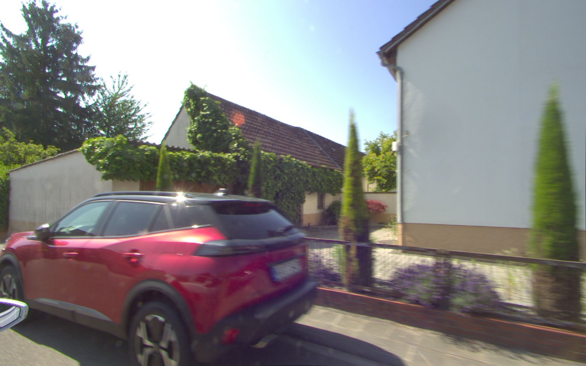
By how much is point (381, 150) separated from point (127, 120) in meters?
25.0

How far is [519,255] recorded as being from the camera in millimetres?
6329

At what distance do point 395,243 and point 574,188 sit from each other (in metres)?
6.37

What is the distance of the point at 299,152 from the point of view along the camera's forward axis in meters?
14.0

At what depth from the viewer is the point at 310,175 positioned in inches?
508

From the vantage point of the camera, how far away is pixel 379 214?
15718 mm

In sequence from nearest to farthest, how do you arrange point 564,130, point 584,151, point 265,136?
point 564,130, point 584,151, point 265,136

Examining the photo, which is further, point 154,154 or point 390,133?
point 390,133

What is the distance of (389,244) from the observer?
352 inches

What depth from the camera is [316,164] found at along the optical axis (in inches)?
560

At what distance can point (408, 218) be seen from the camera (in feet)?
24.7

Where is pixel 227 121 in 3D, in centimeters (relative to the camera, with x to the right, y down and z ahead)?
(-237, -232, 1071)

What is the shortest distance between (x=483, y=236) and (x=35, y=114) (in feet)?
111

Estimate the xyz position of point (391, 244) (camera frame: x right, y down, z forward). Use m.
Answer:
(2.91, 1.59, 8.90)

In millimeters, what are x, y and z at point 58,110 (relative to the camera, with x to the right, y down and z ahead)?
(-21684, -6947, 27667)

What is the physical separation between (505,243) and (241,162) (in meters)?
7.29

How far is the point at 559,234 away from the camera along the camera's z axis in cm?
293

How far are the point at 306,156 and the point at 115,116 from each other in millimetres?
23244

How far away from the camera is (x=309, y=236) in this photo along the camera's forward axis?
11.3 meters

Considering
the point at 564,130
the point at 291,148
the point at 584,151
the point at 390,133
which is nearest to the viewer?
the point at 564,130

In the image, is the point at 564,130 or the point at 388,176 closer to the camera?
the point at 564,130

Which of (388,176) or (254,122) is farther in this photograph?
(388,176)

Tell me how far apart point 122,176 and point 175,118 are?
624cm
